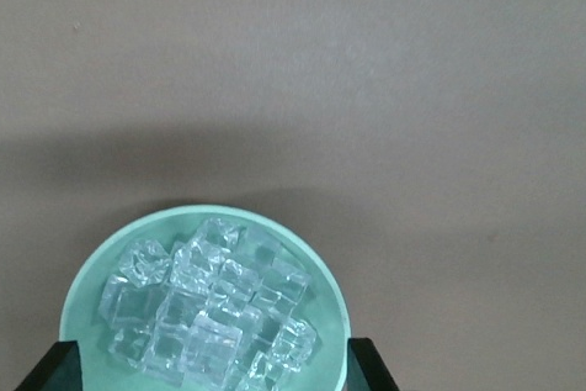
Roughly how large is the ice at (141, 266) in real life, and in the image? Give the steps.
Actual span ≈ 2.4 cm
Edges: (129, 279), (162, 246)
Span in pixels = √((162 - 129)² + (279 - 246)²) = 47 px
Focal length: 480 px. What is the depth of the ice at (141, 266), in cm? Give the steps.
Depth = focal length × actual span / span in pixels = 480 × 2.4 / 47 = 24.5 cm
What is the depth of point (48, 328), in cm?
27.4
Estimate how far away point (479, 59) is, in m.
0.26
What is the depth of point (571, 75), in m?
0.26
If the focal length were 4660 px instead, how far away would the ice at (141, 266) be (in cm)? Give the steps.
Depth = focal length × actual span / span in pixels = 4660 × 2.4 / 47 = 238.0 cm
